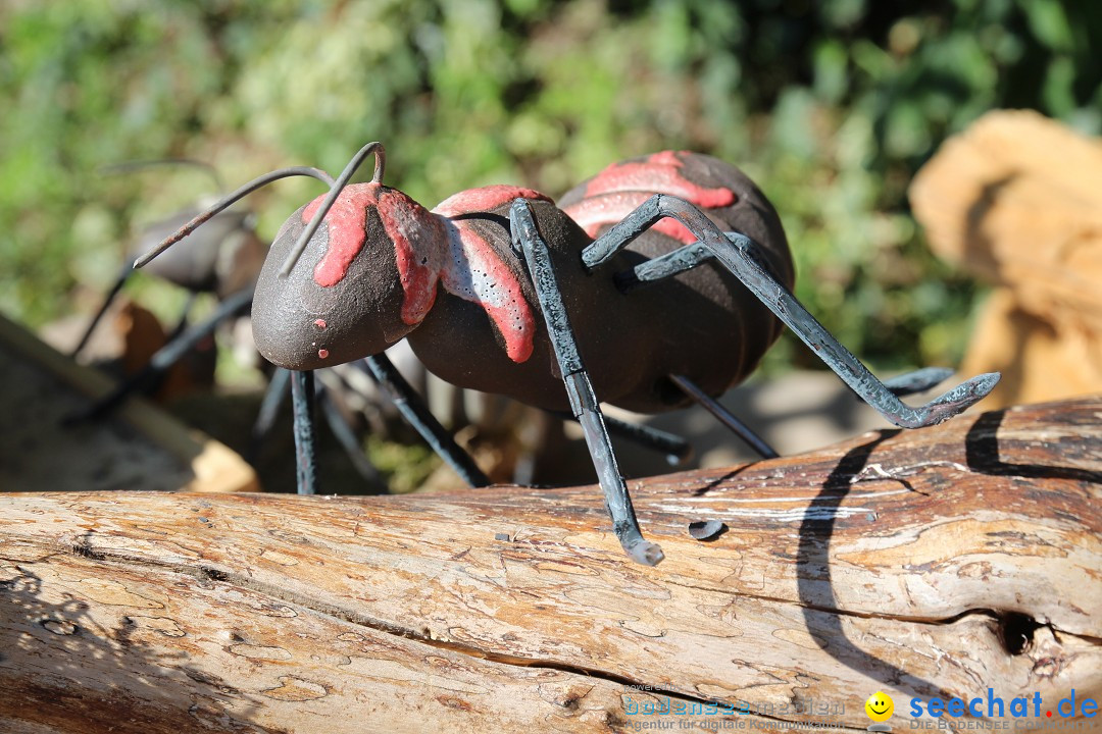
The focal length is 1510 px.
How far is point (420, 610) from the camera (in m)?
0.776
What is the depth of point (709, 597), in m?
0.778
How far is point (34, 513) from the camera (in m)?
0.789
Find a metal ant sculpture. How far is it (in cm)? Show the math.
Pixel: (559, 295)
Edge pixels: (136, 262), (995, 374)
Span in pixels = √((995 − 136)² + (374 − 262)²) = 866 px
Actual span ≈ 47.3 cm
Distance from the camera = focal length × actual span / span in pixels = 1510 × 47.3 / 866 = 82.5 cm
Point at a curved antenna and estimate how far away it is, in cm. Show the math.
Pixel: (230, 202)
Edge pixels: (135, 261), (319, 168)
Span in pixels = √((319 − 135)² + (261 − 168)²) = 206 px
Actual span ≈ 10.7 cm
Distance from the camera = focal length × actual span / span in pixels = 1510 × 10.7 / 206 = 78.4 cm
